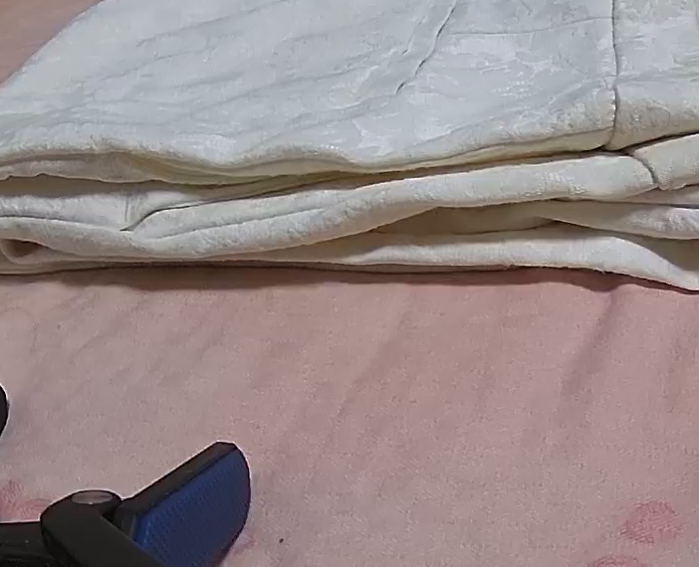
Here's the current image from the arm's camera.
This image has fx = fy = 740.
How far is the pants at (350, 108) from me, looking through this camera?
(a) 0.421m (b) 0.294m (c) 0.205m (d) 0.603m
Answer: (c) 0.205m
So which is further, point (694, 17) or point (279, 489)?
(a) point (694, 17) (b) point (279, 489)
Answer: (a) point (694, 17)
Which is farther away in this picture, point (349, 75) or point (608, 101)?
(a) point (608, 101) (b) point (349, 75)
Answer: (b) point (349, 75)
the depth at point (251, 93)?
(a) 0.156m (b) 0.233m
Answer: (b) 0.233m
What's the z-distance of point (522, 561) from the camera?
(a) 0.035m (b) 0.237m (c) 0.066m (d) 0.125m
Answer: (d) 0.125m
Point (349, 75) and the pants at (350, 108): distance?
(a) 0.184m (b) 0.091m (c) 0.045m (d) 0.372m
Answer: (c) 0.045m
